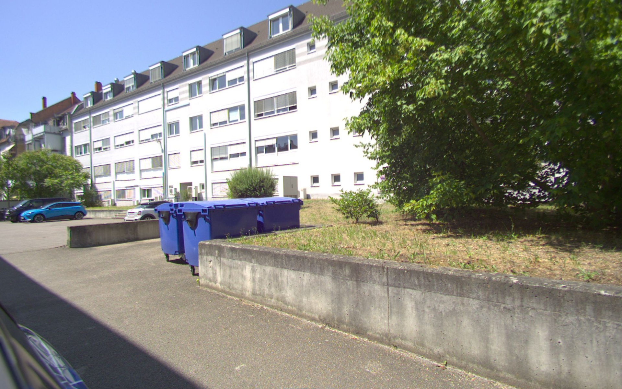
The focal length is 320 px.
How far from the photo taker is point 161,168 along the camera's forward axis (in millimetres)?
32877

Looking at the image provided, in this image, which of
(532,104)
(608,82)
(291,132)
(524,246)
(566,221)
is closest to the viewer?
(524,246)

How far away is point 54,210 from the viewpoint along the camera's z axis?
25764 mm

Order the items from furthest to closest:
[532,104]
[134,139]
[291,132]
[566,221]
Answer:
[134,139]
[291,132]
[566,221]
[532,104]

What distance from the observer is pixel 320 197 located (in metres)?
22.4

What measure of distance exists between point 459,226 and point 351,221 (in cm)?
271

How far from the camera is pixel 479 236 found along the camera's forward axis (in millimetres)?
4425

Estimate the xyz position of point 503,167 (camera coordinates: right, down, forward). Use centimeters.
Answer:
(301, -38, 493)

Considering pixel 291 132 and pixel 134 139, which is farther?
pixel 134 139

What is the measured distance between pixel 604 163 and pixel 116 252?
10217 millimetres

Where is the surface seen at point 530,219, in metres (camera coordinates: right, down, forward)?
(4.30, 0.50, 6.20)

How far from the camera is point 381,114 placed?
6066mm

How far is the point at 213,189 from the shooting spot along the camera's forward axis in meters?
28.6

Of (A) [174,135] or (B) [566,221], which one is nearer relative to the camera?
(B) [566,221]

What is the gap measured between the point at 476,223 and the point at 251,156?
2154 centimetres

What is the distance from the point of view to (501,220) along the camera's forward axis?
609 centimetres

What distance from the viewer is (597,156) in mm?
3842

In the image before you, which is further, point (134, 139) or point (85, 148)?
point (85, 148)

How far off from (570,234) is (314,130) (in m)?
19.1

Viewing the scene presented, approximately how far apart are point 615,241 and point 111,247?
11497mm

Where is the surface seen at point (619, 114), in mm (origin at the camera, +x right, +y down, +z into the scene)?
(3398, -827, 3508)

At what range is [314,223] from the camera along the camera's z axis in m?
8.52

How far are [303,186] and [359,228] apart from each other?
57.4ft
